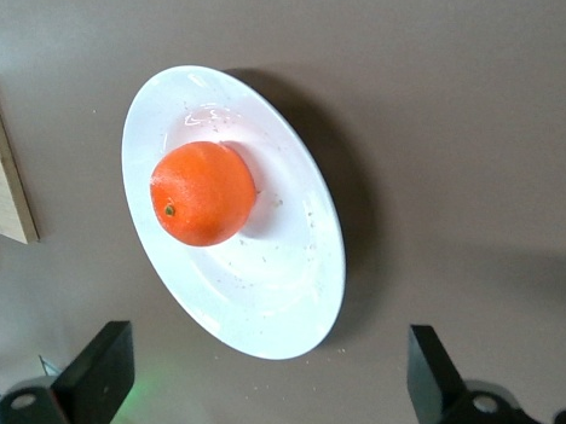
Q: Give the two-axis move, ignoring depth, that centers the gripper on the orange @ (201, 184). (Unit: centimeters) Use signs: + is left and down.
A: (5.6, -3.0)
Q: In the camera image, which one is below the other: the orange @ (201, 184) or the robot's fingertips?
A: the robot's fingertips
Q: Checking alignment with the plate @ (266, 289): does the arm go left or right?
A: left
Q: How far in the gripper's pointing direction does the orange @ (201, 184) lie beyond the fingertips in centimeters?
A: 14.9
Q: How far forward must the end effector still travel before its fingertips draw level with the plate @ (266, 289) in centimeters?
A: 19.9
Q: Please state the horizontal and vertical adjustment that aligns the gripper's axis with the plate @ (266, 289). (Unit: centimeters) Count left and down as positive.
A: (1.8, 6.2)
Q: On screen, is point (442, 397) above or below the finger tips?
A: below
